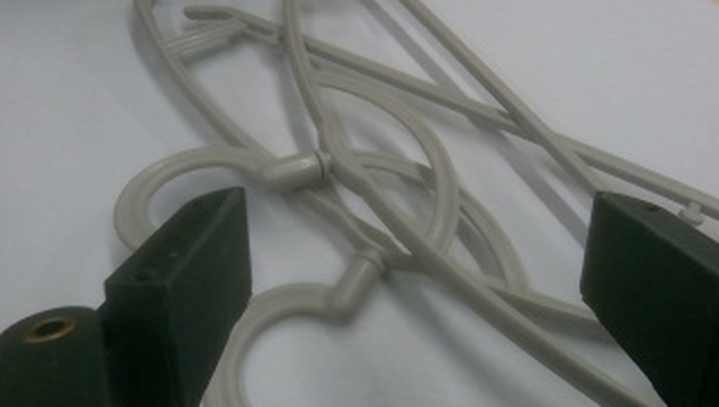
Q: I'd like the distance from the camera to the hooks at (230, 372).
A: 17.4 centimetres
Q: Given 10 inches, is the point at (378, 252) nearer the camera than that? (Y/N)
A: Y
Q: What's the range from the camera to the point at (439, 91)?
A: 27.0 centimetres
